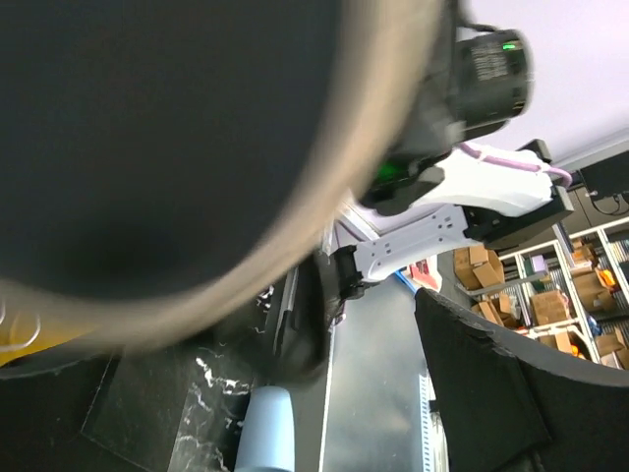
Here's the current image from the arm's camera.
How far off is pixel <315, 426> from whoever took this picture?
63.4cm
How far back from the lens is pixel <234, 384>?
54.9cm
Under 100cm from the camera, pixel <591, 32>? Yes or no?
yes
